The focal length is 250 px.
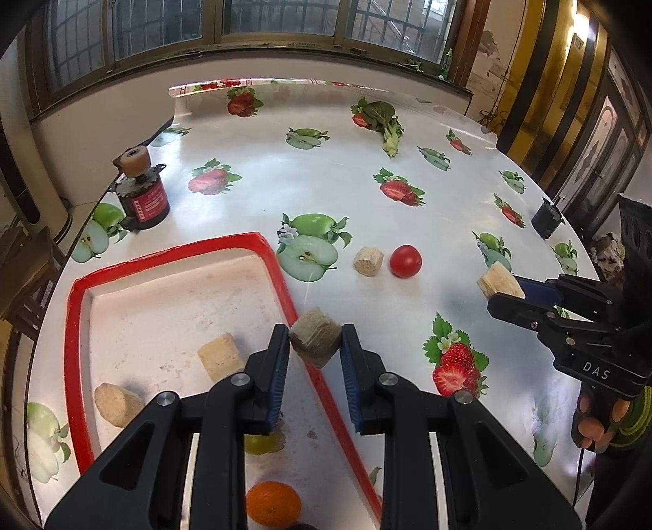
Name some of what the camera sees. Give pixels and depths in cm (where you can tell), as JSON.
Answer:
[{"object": "small black cylinder", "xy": [546, 220]}, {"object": "leafy green vegetable", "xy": [385, 122], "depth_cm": 43.9}, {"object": "tan cap", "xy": [135, 162], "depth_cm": 19.3}]

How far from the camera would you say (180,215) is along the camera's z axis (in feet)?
0.885

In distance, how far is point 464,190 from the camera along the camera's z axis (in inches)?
15.20

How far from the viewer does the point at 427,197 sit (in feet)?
1.133

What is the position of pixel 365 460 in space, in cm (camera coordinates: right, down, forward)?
(3.9, 14.5, 14.5)

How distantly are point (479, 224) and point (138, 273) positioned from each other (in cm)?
45.6

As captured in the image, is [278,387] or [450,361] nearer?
[278,387]

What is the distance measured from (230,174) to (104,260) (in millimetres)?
204

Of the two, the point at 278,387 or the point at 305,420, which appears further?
the point at 305,420

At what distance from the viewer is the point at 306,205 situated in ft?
0.977

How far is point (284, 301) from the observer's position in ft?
0.639

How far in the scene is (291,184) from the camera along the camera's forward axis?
1.049 feet

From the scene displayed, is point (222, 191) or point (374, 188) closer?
point (222, 191)

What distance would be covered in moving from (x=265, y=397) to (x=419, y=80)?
1.457 m

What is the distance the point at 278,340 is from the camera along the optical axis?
10.6cm

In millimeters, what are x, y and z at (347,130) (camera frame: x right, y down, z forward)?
(70, -279, 456)

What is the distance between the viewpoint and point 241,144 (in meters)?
0.379

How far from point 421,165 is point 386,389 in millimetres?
442
